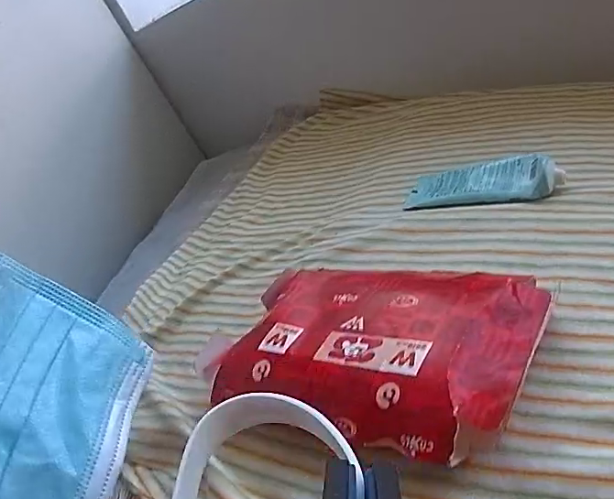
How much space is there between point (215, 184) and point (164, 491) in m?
0.374

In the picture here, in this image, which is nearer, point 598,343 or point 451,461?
point 451,461

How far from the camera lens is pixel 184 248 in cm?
48.5

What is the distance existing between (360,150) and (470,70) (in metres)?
0.127

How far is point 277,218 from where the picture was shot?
17.82 inches

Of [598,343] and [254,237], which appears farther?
[254,237]

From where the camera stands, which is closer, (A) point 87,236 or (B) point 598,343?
(B) point 598,343

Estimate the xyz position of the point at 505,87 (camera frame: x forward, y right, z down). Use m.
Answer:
(0.467, 0.173, -0.149)

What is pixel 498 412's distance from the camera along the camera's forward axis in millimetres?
188

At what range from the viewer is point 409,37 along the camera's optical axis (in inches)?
19.39

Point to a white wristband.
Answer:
(198, 470)

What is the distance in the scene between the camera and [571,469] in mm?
173

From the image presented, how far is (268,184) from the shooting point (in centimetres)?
51.0

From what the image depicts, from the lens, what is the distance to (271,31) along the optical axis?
0.568 m

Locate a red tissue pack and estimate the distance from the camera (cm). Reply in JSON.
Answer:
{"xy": [390, 369], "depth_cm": 22.0}

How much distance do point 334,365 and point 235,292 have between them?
0.535 feet

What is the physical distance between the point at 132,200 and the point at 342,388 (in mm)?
503

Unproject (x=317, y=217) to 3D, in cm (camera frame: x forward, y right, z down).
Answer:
(42.1, 0.8, -2.4)

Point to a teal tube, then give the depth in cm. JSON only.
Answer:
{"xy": [487, 181], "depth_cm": 33.4}

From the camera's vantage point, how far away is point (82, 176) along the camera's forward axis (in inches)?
23.97
